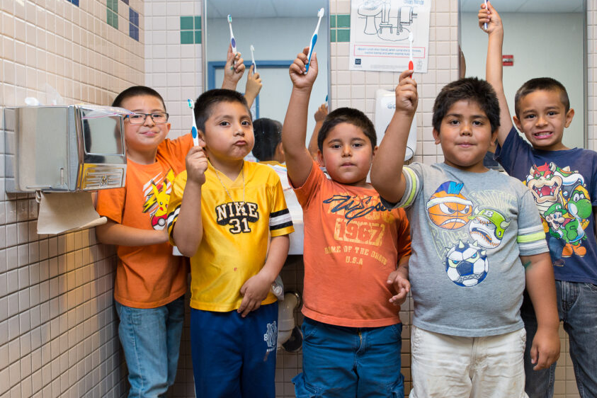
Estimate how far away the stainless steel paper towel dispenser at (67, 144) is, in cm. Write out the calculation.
Edge pixels: (5, 148), (125, 148)
True size ≈ 28.2 cm
Size in the image = 125 - 5 = 120 px
Focal length ≈ 470 px
Depth = focal length × true size / size in the image = 470 × 28.2 / 120 = 110.5 cm
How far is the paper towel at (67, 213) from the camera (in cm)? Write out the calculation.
Edge pixels: (37, 222), (107, 220)
True size ≈ 17.6 cm
Size in the image = √((107 - 37)² + (222 - 220)²) = 70 px
Depth = focal length × true size / size in the image = 470 × 17.6 / 70 = 118.2 cm
